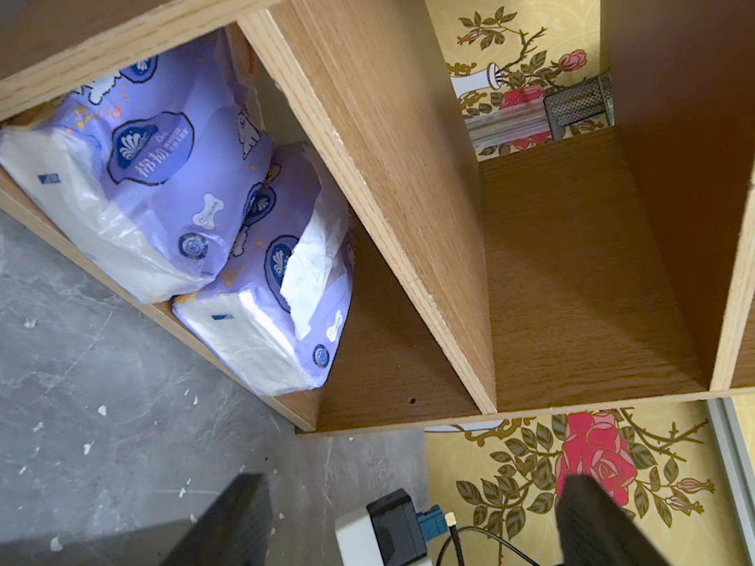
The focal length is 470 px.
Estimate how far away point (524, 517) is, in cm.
67.4
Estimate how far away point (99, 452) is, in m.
0.24
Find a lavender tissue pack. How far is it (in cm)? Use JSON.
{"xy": [142, 162], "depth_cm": 21.8}
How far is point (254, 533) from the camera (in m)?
0.09
